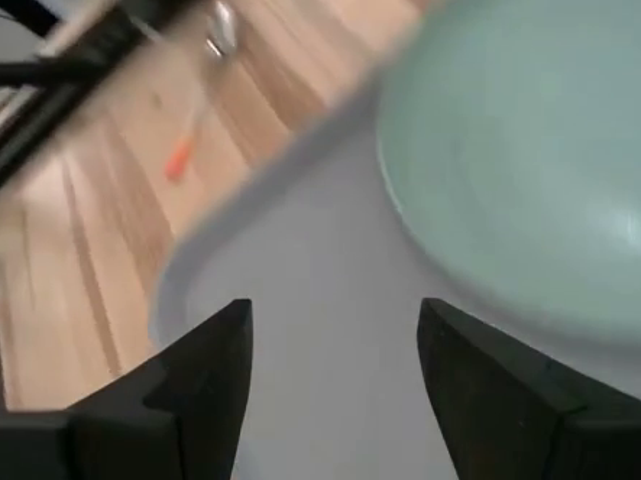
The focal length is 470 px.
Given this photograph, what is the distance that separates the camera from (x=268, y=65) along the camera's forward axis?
0.409m

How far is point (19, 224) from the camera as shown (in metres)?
0.514

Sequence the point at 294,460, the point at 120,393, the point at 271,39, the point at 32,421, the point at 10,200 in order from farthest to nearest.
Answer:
the point at 10,200 → the point at 271,39 → the point at 294,460 → the point at 120,393 → the point at 32,421

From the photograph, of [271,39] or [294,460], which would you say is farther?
[271,39]

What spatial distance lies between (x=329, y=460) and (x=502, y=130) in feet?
0.722

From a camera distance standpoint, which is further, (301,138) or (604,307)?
(301,138)

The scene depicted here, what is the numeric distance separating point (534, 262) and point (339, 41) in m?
0.233

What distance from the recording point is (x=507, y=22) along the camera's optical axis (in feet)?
1.019

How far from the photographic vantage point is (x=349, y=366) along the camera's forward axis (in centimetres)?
28.4

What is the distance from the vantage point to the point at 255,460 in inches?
11.45

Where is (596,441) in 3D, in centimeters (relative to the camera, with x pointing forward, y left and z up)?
(5.4, -3.1, -2.3)

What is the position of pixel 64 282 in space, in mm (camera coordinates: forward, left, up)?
(442, 251, -42)

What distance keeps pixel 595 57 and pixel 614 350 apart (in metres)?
0.166

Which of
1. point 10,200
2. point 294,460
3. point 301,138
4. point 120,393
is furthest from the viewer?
point 10,200

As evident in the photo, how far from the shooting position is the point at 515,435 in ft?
0.228

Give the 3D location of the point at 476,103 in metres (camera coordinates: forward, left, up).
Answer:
(0.302, -0.098, 0.087)

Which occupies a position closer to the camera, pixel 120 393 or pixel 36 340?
pixel 120 393

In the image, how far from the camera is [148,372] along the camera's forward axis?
67 mm

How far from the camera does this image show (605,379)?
8.88 inches

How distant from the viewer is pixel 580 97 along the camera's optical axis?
0.273 m

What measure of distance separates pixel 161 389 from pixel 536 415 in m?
0.051

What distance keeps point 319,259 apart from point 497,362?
245mm

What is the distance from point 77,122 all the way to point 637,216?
544mm
